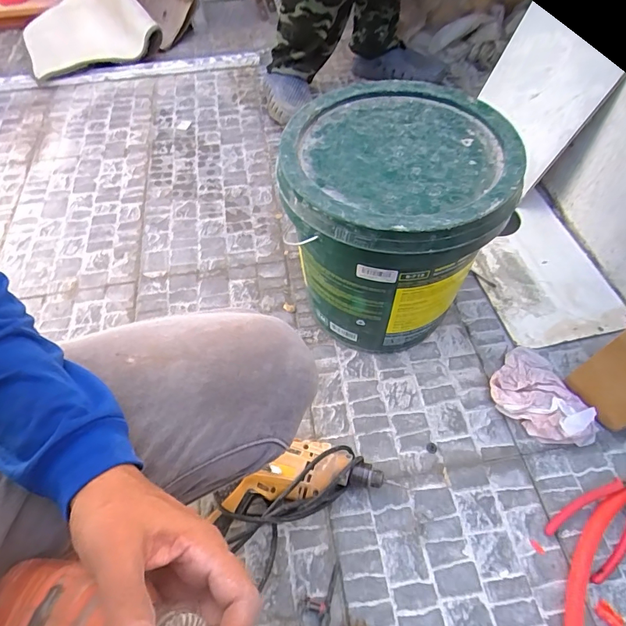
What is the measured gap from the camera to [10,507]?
29.4cm

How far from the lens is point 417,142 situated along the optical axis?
0.55 meters

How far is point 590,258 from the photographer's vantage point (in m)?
0.85

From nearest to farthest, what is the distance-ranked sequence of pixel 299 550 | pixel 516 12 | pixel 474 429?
1. pixel 299 550
2. pixel 474 429
3. pixel 516 12

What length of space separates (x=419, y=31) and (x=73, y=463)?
1514mm

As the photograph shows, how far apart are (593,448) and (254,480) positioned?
506mm

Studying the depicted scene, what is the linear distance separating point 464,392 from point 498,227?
0.31 meters

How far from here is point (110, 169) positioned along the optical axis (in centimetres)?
104.2

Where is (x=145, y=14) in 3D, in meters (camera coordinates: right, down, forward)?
(-0.497, -0.882, 1.227)

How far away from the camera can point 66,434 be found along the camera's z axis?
0.26 meters

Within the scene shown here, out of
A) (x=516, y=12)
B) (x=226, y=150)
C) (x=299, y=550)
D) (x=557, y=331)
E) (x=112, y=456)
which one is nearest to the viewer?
(x=112, y=456)

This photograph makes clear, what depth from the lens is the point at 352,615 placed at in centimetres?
52.3

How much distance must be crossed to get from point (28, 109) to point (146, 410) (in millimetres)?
1323

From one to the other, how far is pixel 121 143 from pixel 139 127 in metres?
0.08

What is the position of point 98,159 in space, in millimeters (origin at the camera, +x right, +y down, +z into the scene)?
(-549, -393, 1063)

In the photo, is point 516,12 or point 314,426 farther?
point 516,12

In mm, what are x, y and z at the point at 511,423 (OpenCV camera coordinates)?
(308, 172, 643)

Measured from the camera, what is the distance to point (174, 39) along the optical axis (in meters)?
1.31

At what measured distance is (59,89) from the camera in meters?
1.24

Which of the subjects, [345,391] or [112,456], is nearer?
[112,456]

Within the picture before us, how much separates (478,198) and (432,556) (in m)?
0.47

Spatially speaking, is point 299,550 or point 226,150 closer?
point 299,550

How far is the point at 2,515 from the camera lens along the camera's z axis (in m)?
0.29
